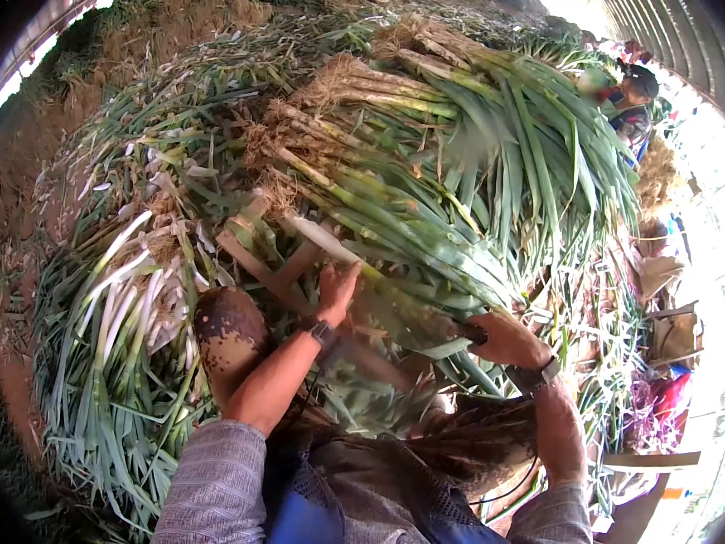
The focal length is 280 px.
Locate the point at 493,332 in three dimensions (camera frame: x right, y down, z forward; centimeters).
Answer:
(20.2, 9.3, 38.9)

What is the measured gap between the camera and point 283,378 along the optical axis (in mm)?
374

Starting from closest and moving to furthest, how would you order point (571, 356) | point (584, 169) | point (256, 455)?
point (256, 455) < point (584, 169) < point (571, 356)

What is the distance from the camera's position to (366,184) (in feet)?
1.878

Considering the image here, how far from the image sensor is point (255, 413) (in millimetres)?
321

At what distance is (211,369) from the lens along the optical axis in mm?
367

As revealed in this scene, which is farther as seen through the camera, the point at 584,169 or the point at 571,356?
the point at 571,356

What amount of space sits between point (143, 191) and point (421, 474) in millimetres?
1157

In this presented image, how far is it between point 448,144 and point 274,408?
24.63 inches

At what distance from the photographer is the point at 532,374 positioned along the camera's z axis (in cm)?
32.7

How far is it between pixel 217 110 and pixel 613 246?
2.507 m

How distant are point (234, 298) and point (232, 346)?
0.073m

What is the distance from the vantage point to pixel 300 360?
0.406m

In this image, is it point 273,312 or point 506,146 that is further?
point 273,312

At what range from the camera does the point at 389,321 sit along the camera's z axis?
55.1 centimetres

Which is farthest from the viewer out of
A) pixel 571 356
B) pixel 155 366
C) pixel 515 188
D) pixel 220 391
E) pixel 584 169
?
pixel 571 356

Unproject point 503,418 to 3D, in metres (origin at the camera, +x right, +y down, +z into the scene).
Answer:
(0.247, 0.259, 0.397)

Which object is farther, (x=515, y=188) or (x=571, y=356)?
(x=571, y=356)

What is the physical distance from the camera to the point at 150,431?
1.567 feet

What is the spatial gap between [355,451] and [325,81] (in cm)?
77.9

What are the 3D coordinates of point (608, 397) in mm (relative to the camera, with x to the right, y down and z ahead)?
(1150, 586, 814)

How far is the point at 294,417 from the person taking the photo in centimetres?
42.4

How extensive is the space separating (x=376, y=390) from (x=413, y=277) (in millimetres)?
447
